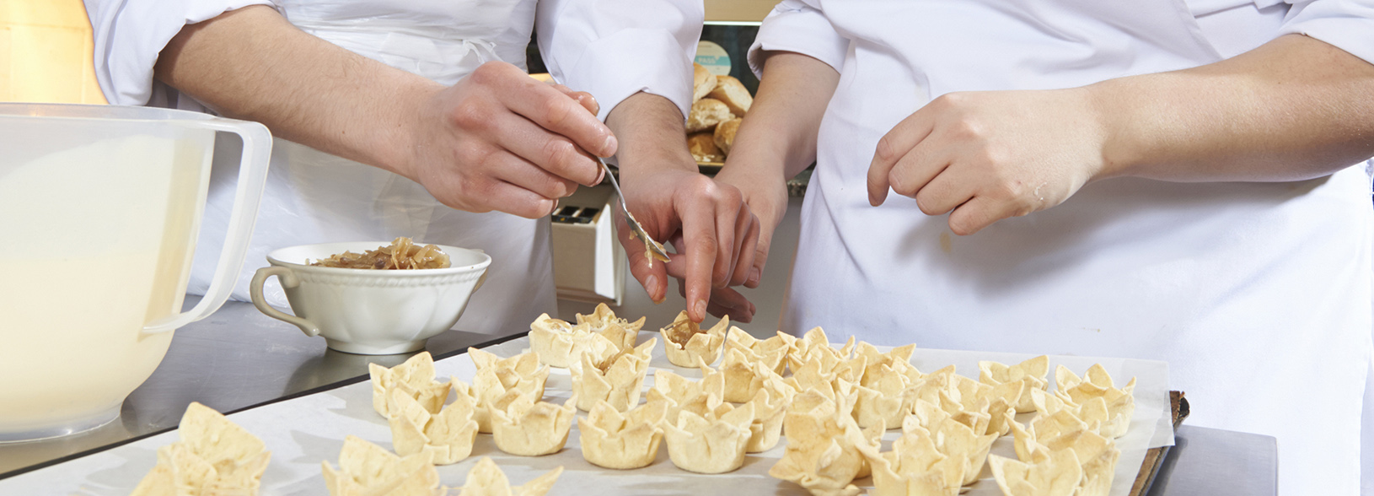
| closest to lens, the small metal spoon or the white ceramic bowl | the white ceramic bowl |
